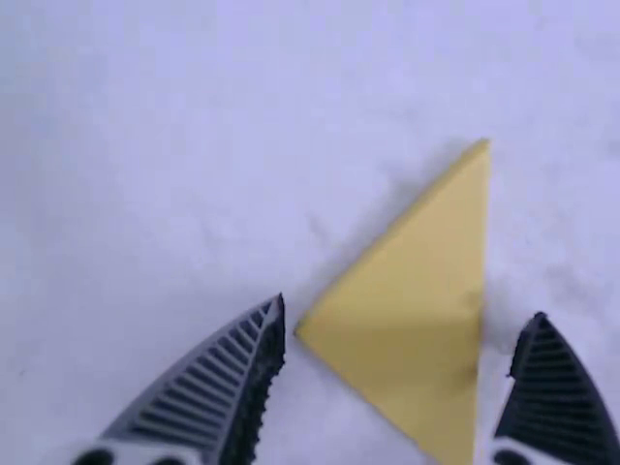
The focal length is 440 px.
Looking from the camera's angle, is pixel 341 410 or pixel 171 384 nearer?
pixel 171 384

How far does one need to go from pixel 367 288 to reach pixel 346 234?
0.62 inches

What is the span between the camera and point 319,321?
12.0 centimetres

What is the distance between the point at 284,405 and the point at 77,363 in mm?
64

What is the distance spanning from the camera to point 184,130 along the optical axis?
0.12 metres

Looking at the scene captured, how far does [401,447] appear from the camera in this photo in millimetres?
133

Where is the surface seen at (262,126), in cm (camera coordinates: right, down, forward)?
(-1.2, -2.8, 11.4)

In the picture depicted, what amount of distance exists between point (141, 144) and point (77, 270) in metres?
0.04

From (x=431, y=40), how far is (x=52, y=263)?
0.12m

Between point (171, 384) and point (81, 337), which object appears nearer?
point (171, 384)

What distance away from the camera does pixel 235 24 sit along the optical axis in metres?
0.11

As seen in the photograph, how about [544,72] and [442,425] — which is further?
[442,425]

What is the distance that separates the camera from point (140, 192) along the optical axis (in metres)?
0.12

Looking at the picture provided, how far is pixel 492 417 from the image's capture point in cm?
12.9

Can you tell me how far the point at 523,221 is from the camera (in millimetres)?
116

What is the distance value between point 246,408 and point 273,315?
26mm

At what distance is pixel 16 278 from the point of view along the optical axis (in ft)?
0.42

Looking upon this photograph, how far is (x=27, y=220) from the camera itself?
0.411ft

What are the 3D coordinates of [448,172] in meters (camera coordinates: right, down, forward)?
(0.036, -0.015, 0.114)

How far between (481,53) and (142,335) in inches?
4.71

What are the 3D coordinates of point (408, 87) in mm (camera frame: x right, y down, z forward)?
(25, -36, 110)
